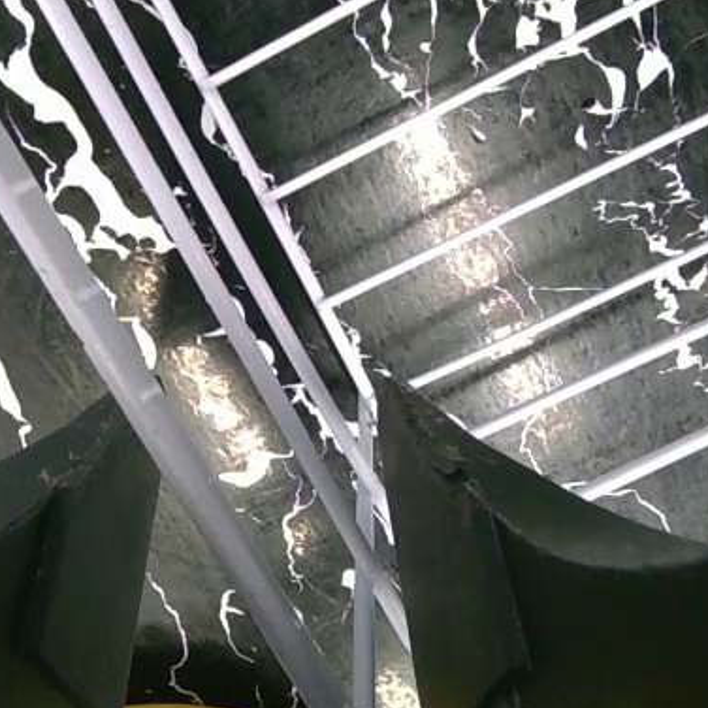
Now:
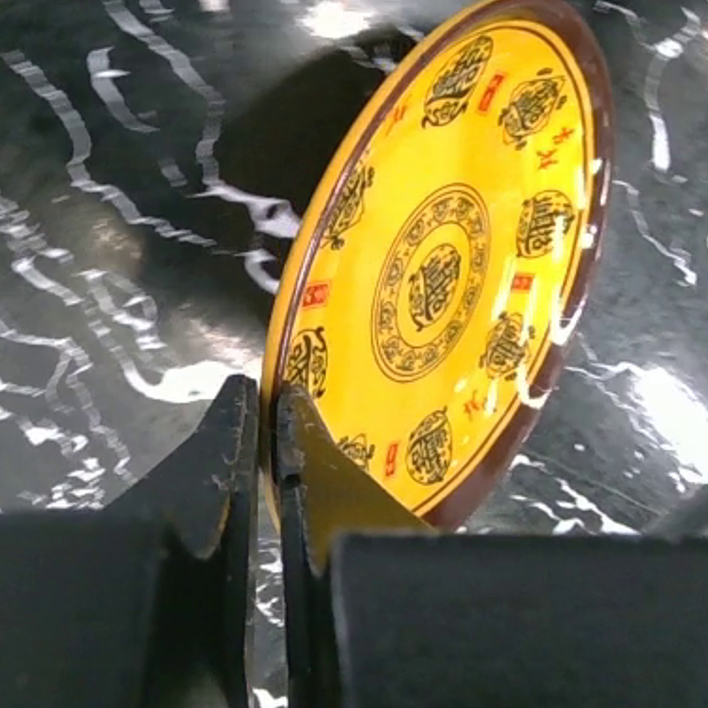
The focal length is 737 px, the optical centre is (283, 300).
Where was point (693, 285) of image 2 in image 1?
out of view
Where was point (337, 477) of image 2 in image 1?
on the gripper
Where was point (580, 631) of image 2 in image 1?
on the gripper
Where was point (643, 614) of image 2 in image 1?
on the gripper
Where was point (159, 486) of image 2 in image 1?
on the gripper
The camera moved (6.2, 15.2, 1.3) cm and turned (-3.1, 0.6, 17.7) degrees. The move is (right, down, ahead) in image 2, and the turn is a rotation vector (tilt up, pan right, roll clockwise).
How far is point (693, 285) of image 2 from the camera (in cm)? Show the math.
Match in image 1: out of view, so can't triangulate
Depth by eye ~ 26.3 cm
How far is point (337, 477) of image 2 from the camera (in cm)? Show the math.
Match in image 1: it moves with the camera, so can't triangulate
Depth by eye ~ 9.4 cm
